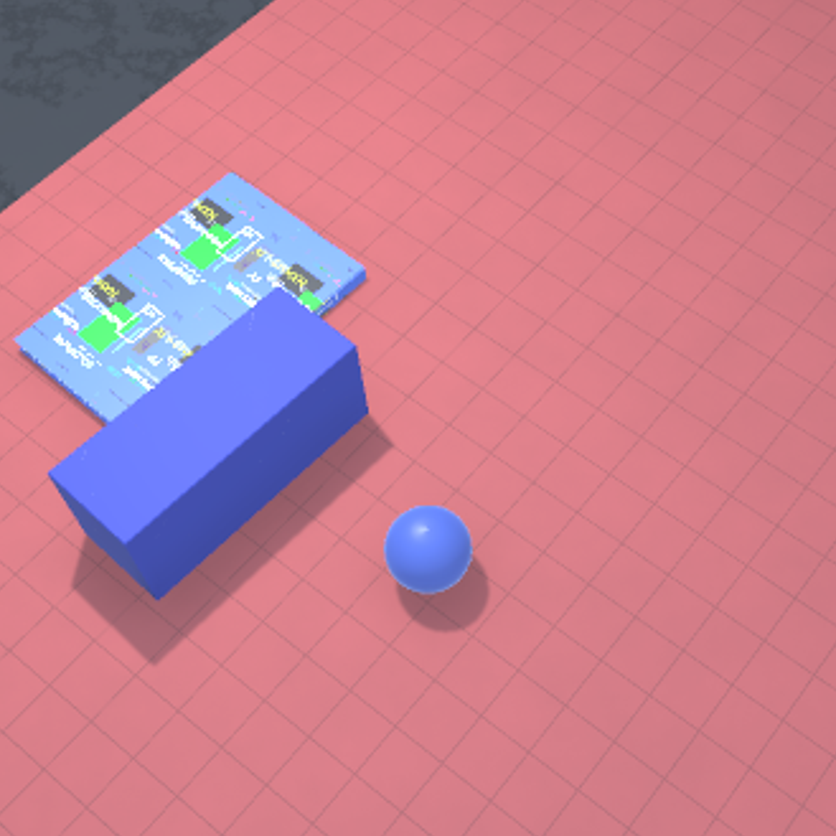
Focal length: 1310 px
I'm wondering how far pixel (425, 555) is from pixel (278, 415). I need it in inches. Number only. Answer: 5.1
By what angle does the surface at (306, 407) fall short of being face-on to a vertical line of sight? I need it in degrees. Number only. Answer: 89
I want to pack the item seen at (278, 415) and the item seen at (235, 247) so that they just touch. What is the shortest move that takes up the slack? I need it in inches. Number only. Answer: 0.3
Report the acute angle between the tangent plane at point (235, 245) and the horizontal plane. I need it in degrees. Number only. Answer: 0
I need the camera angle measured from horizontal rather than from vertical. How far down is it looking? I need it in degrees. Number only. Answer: 59
